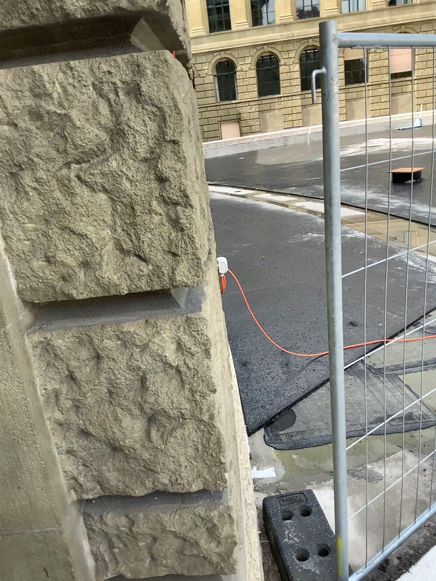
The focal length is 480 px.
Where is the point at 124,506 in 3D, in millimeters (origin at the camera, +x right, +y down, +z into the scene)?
(-233, 539, 1198)

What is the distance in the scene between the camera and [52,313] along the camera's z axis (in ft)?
3.51

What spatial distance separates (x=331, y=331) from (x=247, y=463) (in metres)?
1.03

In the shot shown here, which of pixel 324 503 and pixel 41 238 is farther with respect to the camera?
pixel 324 503

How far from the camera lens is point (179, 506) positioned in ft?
3.89

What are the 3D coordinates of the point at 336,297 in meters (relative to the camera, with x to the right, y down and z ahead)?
(0.32, 0.02, 1.34)

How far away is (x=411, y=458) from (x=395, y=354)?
97 centimetres

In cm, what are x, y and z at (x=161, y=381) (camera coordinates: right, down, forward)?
(-13, 20, 107)

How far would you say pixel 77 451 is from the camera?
44.6 inches

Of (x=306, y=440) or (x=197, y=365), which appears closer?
(x=197, y=365)

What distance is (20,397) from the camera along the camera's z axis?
3.33 feet

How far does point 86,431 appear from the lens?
3.67 feet

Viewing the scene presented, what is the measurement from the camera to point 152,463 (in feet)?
3.74

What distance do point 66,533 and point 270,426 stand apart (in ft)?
6.56

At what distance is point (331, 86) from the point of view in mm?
1062

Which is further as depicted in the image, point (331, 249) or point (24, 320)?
point (331, 249)

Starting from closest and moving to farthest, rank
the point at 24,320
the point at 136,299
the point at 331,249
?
the point at 24,320, the point at 136,299, the point at 331,249

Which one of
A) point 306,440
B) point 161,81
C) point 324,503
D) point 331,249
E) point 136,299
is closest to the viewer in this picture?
point 161,81

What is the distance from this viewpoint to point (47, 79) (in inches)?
34.4

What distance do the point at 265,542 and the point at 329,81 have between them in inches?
71.8

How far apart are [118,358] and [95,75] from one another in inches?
22.3

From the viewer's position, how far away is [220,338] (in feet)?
4.22

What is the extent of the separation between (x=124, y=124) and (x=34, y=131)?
0.56ft
